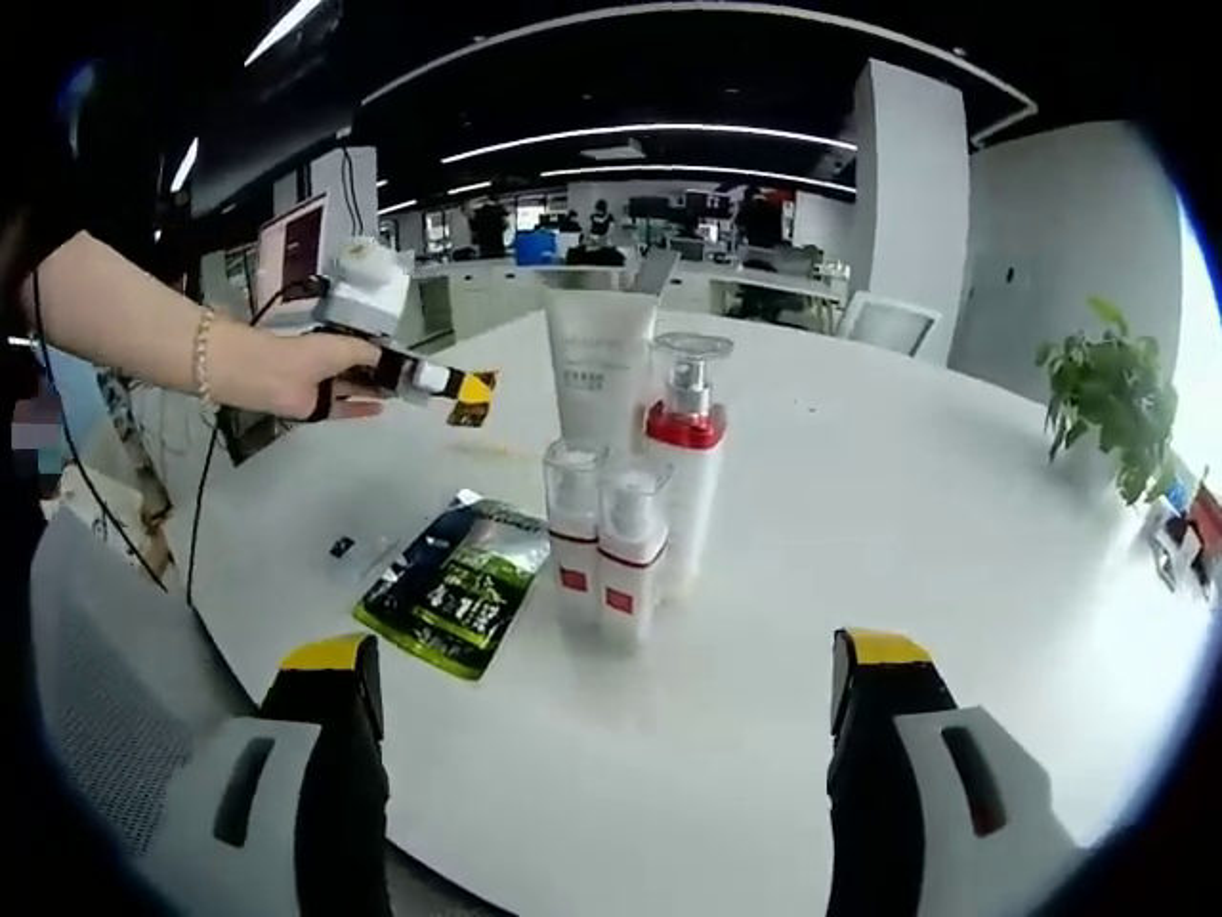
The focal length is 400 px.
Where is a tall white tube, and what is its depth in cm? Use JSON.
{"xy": [600, 367], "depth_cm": 20.7}
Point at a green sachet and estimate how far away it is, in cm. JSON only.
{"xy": [459, 585], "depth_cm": 26.5}
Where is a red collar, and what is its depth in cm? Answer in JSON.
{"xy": [684, 428], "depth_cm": 19.6}
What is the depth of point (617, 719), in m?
0.187
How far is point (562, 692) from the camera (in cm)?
20.2
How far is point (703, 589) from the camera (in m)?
0.267
